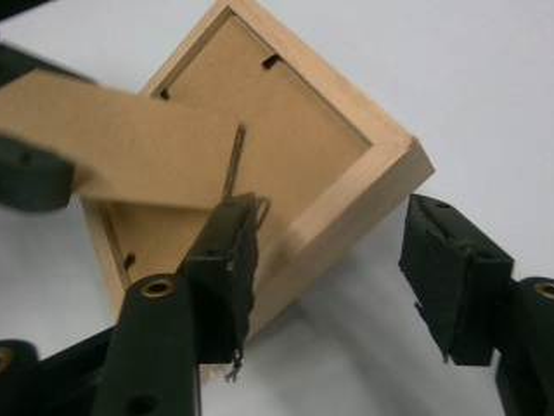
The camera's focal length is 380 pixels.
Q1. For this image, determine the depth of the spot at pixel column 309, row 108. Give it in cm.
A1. 13.1 centimeters

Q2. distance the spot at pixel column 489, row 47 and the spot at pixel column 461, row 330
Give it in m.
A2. 0.236 meters

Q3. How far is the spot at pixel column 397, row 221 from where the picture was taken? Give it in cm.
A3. 17.5 centimeters

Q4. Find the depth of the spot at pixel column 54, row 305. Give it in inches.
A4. 7.0 inches

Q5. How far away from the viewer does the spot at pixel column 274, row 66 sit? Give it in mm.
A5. 144 millimeters

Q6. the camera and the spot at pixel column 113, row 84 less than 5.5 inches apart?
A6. no

